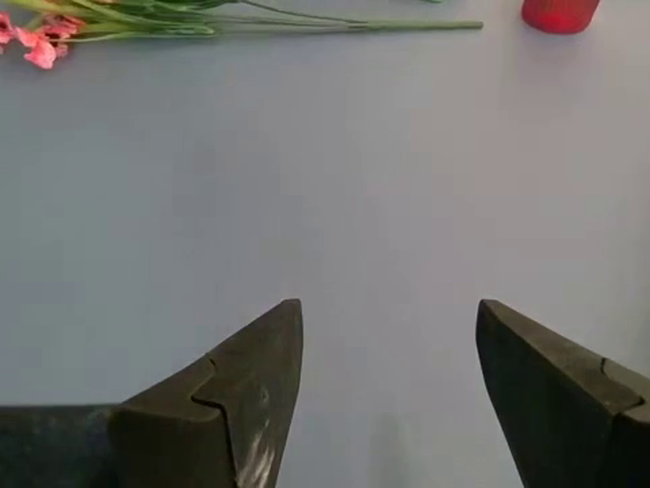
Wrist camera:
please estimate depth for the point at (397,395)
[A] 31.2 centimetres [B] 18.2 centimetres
B
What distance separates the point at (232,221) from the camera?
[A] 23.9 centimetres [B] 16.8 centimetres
A
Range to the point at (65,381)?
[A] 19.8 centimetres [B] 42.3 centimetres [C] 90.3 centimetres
A
